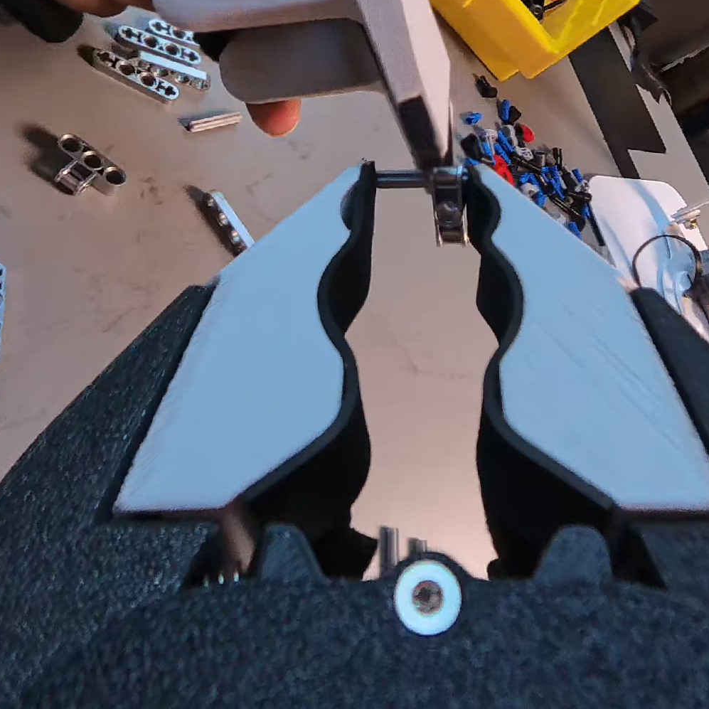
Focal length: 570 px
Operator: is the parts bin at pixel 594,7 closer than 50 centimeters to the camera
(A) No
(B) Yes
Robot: (B) Yes
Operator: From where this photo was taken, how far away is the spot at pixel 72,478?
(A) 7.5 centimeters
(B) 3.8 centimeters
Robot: (A) 7.5 centimeters
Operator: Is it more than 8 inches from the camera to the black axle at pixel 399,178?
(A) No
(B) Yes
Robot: (A) No
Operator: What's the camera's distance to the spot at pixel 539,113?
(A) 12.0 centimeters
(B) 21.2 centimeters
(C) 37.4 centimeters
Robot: (C) 37.4 centimeters
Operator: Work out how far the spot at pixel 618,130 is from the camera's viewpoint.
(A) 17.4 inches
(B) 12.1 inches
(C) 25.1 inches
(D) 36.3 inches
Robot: (A) 17.4 inches
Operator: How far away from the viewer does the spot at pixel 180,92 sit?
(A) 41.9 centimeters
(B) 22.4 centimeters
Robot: (B) 22.4 centimeters
